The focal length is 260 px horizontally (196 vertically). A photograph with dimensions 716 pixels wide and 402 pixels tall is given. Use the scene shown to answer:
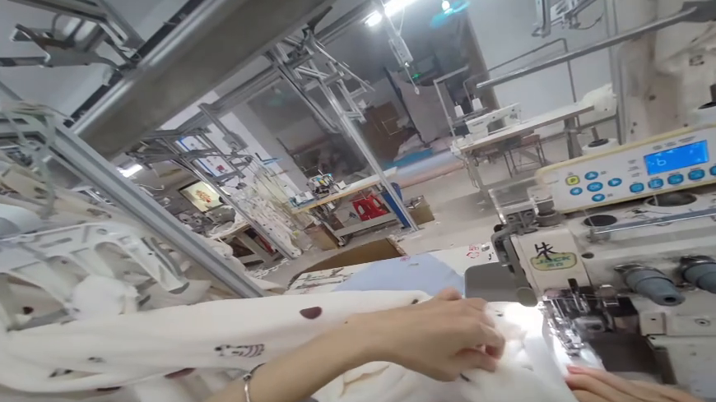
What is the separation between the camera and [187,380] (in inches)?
12.14

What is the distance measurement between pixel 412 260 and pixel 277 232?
8.961ft

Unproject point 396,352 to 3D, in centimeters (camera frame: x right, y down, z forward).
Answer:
(2.8, 14.8, 16.7)

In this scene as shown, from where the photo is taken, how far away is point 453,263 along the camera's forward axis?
60.4 cm

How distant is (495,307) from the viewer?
0.805 feet

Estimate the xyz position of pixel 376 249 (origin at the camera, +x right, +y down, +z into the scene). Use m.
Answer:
(0.094, 0.317, 1.225)

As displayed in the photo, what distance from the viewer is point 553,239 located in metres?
0.197

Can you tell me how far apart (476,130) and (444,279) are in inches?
82.96

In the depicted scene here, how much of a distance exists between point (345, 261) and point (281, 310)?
2.895 feet

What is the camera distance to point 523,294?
20.8 centimetres

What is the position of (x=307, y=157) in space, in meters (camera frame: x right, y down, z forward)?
(-1.476, -1.655, 8.315)

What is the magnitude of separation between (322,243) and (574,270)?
2826mm

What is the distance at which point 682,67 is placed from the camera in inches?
26.09

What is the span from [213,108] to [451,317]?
3018 millimetres

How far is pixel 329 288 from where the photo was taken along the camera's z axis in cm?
71.2

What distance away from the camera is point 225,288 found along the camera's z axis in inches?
28.62

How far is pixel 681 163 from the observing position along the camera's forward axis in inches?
8.06

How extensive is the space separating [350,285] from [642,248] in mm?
610
